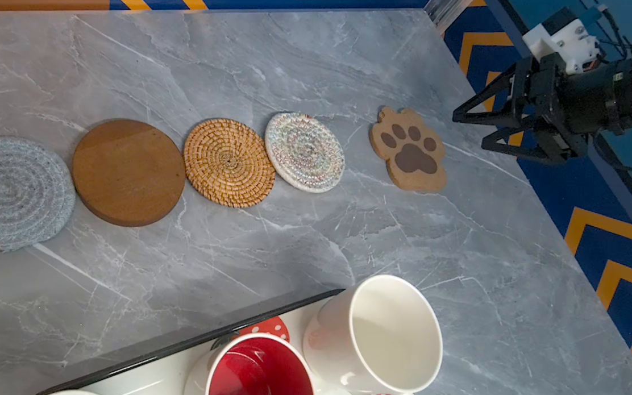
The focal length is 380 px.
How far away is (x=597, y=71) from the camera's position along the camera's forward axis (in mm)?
458

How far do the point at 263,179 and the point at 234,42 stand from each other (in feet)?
0.639

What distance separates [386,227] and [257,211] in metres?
0.167

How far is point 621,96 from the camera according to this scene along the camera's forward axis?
437mm

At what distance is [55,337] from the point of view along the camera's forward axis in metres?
0.268

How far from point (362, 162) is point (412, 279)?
0.147 metres

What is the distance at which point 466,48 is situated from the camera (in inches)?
31.28

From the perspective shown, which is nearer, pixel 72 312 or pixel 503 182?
pixel 72 312

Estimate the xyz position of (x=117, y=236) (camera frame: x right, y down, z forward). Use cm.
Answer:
(-18.7, 3.3, 32.7)

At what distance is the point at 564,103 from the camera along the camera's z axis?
1.530 feet

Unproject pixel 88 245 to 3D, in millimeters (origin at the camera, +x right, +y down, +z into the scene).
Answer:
(-206, 40, 310)

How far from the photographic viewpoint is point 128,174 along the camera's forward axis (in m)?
0.347

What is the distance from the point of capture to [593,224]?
27.02 inches

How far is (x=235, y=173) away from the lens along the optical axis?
416 millimetres

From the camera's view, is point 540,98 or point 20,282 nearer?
point 20,282

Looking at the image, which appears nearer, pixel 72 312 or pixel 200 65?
pixel 72 312

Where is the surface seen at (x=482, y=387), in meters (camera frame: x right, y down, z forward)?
(0.176, 0.198, 0.461)

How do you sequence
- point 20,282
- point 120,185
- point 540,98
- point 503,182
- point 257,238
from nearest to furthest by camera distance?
point 20,282 → point 120,185 → point 257,238 → point 540,98 → point 503,182

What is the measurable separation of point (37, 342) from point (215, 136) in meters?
0.261

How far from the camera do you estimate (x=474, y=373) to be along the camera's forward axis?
46.4 centimetres

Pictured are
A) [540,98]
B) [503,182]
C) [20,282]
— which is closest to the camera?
[20,282]

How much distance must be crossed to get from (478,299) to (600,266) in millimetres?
280

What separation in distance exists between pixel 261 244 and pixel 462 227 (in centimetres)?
29.0
